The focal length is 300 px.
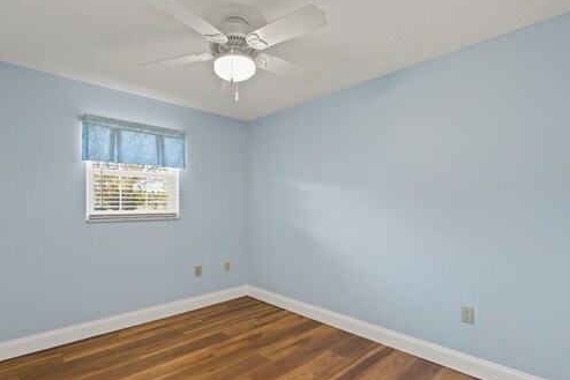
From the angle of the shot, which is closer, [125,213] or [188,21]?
[188,21]

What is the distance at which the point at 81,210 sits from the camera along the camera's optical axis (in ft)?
8.62

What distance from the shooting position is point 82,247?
262 centimetres

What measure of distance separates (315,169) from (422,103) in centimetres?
118

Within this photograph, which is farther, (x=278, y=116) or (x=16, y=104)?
(x=278, y=116)

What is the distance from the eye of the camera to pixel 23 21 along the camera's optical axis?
1.81m

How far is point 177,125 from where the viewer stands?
3.37 metres

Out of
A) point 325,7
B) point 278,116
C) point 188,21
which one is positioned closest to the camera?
point 188,21

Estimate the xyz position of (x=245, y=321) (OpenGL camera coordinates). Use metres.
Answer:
(-0.43, -1.38, -3.08)

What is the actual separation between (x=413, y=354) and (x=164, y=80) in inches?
125

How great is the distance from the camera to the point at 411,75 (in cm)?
267

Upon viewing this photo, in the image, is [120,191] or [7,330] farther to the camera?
[120,191]

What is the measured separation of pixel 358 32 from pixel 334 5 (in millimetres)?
363

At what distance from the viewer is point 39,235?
239 centimetres

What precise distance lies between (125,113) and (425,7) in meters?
2.65

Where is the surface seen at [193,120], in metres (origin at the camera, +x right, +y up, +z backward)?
(-1.10, 0.81, -3.53)

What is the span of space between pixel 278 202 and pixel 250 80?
149 centimetres

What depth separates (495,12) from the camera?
1.99m

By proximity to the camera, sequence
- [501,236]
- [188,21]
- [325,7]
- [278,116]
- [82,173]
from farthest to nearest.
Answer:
[278,116] → [82,173] → [501,236] → [325,7] → [188,21]

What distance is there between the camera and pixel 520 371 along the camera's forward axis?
207 cm

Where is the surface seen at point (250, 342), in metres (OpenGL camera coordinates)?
(-0.31, -1.36, -2.62)

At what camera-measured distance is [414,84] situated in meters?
2.65

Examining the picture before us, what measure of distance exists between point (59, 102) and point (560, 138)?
374cm
